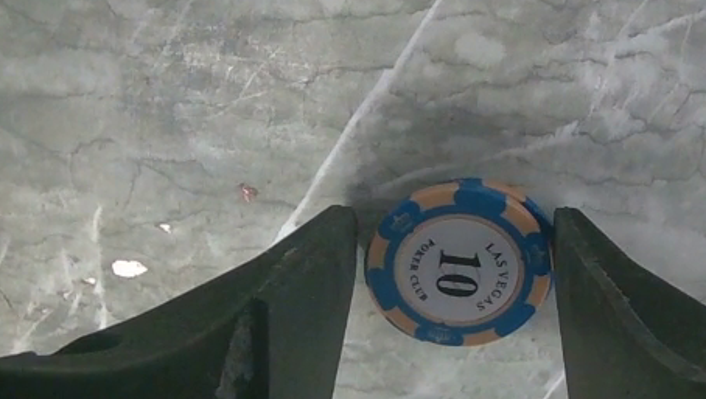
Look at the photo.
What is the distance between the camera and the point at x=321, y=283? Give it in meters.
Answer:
0.121
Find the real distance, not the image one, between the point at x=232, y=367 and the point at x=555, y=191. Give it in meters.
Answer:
0.088
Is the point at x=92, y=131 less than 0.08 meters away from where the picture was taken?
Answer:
no
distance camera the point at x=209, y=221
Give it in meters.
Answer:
0.164
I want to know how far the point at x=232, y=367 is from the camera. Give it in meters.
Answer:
0.083
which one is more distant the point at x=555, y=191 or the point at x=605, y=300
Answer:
point at x=555, y=191
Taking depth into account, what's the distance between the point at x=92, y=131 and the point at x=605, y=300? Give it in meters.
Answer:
0.118
